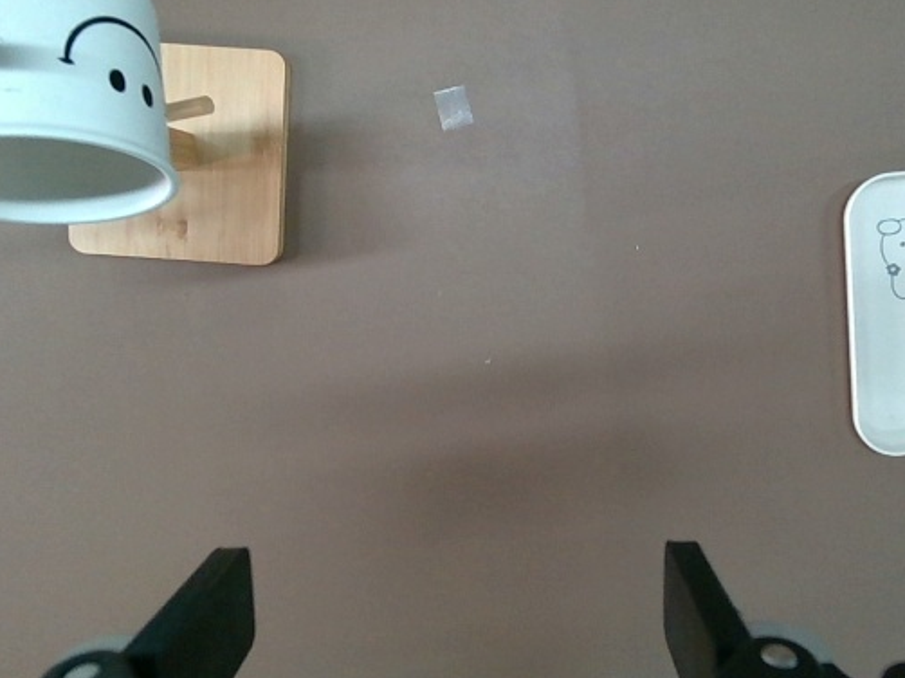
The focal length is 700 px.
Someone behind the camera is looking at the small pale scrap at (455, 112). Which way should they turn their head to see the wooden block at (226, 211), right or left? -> Left
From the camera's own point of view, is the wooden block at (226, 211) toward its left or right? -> Left
